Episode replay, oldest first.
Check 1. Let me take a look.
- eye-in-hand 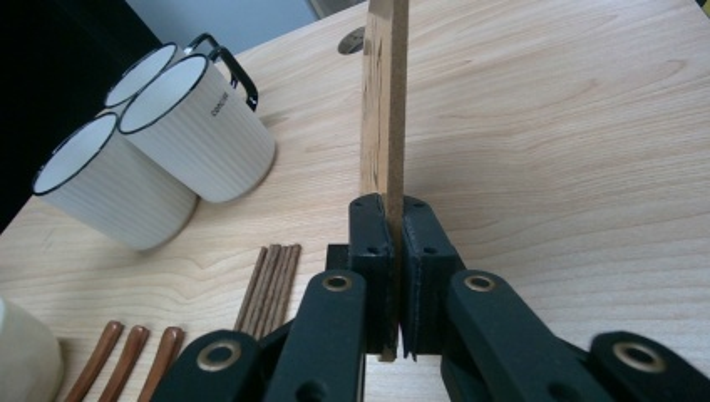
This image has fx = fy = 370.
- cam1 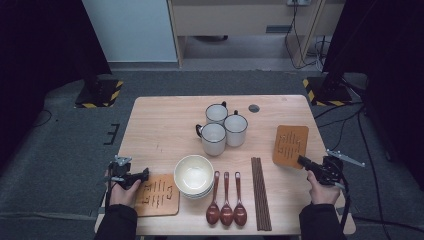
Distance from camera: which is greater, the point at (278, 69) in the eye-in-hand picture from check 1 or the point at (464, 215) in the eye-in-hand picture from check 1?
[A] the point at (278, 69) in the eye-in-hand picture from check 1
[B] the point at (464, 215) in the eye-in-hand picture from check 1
A
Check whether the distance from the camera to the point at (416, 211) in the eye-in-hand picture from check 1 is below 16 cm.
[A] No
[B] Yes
B
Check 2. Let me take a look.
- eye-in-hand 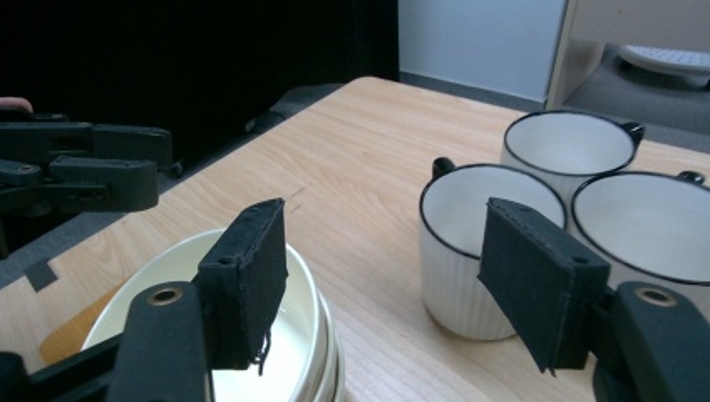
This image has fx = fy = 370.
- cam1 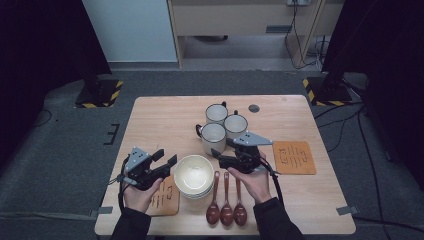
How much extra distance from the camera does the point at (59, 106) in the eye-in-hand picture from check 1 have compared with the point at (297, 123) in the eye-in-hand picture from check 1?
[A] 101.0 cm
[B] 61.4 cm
A
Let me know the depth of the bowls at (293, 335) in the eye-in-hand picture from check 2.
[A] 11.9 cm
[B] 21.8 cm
B
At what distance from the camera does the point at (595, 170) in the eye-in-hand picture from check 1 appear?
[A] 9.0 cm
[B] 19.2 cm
B
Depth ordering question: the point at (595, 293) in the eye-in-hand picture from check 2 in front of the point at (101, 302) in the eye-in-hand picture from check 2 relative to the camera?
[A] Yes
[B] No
A
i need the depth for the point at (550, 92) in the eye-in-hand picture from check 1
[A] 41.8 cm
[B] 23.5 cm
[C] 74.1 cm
B
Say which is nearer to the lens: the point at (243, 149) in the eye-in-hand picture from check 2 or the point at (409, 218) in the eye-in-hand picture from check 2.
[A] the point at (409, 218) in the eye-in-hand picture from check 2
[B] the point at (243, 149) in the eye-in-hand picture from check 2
A
